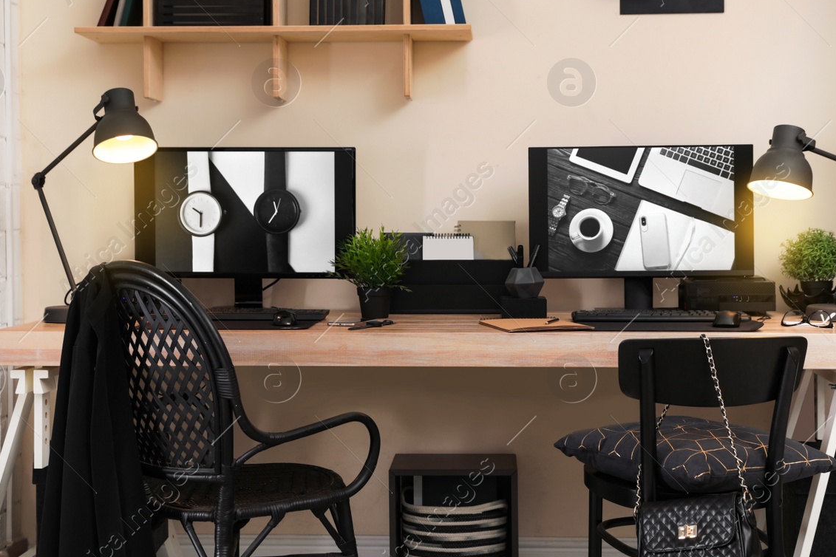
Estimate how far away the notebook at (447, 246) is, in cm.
240.8
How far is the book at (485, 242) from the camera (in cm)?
247.3
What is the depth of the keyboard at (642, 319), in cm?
215.4
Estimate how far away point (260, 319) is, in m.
2.215
